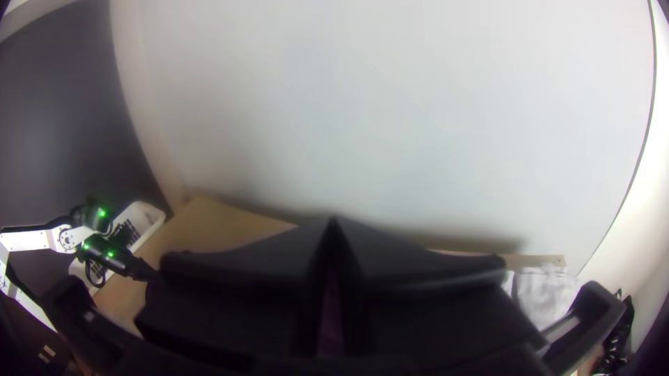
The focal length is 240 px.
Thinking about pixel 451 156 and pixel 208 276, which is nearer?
pixel 208 276

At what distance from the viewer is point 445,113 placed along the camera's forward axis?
0.457m

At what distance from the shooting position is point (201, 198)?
81.5 cm

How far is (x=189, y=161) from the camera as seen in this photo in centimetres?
97.1

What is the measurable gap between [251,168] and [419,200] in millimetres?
546

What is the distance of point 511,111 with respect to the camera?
39.0cm

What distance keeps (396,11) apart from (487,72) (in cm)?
21.5

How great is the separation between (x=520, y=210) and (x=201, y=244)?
35.27 inches

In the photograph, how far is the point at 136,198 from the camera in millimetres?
1270

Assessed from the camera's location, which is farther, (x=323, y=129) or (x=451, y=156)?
(x=323, y=129)

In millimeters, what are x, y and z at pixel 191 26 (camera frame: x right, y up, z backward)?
(-475, 444, -597)

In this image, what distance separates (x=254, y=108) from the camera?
654 mm

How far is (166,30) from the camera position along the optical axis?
65.5 cm

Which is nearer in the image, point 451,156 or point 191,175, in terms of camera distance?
point 451,156

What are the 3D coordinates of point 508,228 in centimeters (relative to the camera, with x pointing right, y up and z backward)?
(48.0, -19.1, -51.6)

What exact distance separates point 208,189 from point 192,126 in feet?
1.060

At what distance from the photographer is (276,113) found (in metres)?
0.632
